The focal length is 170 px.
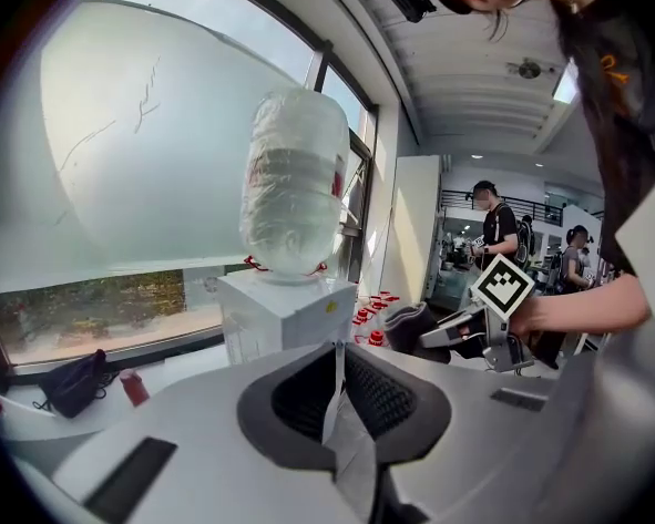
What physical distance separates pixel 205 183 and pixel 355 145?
125.5 cm

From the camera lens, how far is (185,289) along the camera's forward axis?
2.339ft

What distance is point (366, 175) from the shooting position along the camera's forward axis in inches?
61.37

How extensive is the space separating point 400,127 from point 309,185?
185.5 cm

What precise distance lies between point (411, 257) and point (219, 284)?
57.04 inches

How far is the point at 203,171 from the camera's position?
626 mm

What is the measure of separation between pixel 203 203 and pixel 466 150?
311.2 centimetres

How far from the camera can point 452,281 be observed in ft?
9.339

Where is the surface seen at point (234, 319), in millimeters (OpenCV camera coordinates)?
(-234, 144, 384)

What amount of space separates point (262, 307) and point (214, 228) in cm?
66.2

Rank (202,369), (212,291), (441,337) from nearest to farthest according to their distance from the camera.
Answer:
(441,337), (202,369), (212,291)

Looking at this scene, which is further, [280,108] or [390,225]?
[390,225]

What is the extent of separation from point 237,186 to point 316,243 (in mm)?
689

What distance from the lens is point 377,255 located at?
1586 mm

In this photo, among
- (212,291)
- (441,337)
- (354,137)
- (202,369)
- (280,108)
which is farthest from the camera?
(354,137)

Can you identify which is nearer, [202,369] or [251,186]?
[251,186]

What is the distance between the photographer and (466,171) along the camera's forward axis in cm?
428.8

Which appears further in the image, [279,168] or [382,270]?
[382,270]

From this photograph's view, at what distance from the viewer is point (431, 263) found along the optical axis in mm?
1528

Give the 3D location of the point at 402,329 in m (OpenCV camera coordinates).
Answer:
(0.120, 0.110, 0.245)

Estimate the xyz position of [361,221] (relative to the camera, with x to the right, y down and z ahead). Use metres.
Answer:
(0.343, -0.414, 1.633)

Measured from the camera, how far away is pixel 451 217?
5.062m

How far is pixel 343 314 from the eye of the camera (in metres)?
0.451
